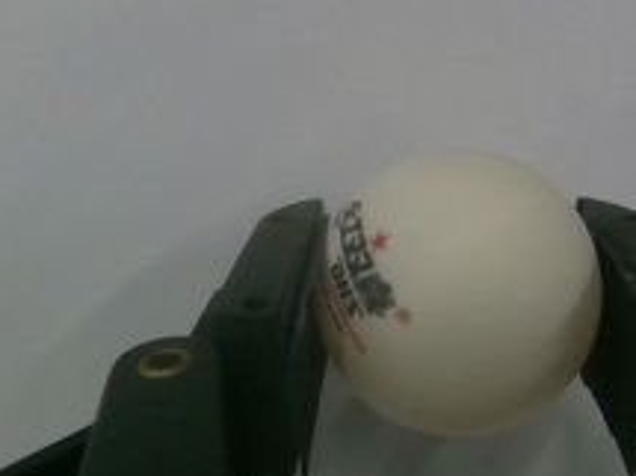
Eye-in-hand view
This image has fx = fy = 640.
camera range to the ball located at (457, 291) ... 2.5 in
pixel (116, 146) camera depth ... 5.3 in
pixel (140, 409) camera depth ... 2.5 in
